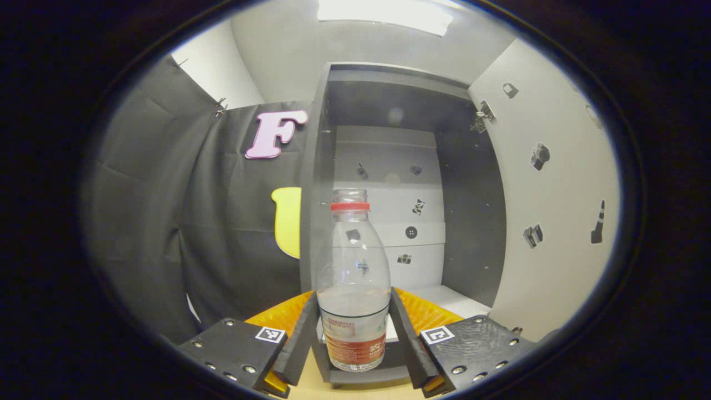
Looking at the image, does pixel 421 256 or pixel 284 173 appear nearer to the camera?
pixel 421 256

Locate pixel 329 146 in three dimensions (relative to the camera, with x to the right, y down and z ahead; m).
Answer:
(-0.063, -0.159, 0.426)

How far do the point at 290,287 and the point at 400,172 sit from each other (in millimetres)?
671

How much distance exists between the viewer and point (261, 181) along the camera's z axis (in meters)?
0.728

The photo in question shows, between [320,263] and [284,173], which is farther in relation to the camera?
[284,173]

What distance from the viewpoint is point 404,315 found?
0.089 metres

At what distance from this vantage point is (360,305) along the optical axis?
9.8 cm

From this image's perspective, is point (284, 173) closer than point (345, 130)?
No

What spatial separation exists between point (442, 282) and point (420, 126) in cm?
64.2

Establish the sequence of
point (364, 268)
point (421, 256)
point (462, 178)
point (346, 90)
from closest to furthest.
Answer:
point (364, 268)
point (346, 90)
point (462, 178)
point (421, 256)

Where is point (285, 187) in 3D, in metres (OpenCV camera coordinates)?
(-0.302, -0.073, 0.737)

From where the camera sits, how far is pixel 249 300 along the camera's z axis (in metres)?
0.592

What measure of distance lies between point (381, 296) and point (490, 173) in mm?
395

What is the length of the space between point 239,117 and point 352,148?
812 millimetres

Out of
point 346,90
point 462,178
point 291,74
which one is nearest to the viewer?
point 346,90

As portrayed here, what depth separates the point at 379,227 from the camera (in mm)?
536

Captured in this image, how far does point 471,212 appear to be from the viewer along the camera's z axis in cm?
40.5

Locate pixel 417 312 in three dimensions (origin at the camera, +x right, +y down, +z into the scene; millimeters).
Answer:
(42, 83, 91)

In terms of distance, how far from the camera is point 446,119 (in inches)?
18.90

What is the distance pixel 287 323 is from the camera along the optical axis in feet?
0.265

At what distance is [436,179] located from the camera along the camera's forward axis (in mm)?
578

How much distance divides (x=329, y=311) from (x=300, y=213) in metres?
0.159

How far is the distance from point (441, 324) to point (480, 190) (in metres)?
0.411
